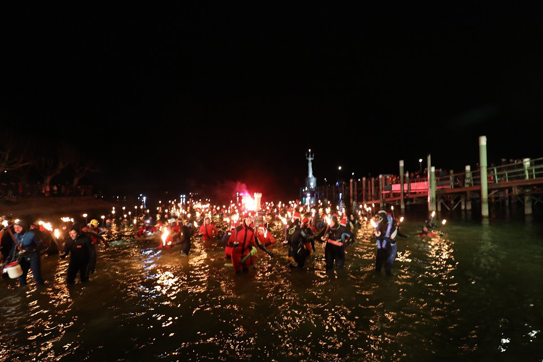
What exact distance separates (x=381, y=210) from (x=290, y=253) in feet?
11.0

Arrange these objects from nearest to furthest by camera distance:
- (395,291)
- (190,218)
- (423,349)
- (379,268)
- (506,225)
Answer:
(423,349), (395,291), (379,268), (506,225), (190,218)

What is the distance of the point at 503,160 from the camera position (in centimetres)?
3113

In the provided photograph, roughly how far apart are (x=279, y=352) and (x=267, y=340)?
0.44m

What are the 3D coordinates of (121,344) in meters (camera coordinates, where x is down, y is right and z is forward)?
(2.72, -2.49, 5.32)

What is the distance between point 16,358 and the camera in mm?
4962

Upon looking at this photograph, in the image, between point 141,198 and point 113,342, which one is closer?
point 113,342

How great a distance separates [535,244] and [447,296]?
30.0 feet

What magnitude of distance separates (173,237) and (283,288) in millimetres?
8717

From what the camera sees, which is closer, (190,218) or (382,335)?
(382,335)

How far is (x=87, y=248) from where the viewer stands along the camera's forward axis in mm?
8594

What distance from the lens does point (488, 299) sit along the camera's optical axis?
6871mm

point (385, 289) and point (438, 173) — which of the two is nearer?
point (385, 289)

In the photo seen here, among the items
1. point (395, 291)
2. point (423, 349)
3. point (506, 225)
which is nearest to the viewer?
point (423, 349)

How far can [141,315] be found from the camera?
21.5 feet

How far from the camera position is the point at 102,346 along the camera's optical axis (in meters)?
5.27

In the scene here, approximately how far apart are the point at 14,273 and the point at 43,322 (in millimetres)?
2770

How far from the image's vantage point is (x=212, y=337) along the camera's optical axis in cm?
551

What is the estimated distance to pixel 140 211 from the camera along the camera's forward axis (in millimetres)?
37964

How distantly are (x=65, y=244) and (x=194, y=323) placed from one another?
247 inches

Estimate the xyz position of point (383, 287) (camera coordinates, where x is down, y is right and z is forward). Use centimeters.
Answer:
(266, 278, 795)

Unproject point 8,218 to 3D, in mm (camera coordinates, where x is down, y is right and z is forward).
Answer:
(3307, -22882, 28090)

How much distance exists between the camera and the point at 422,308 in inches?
256
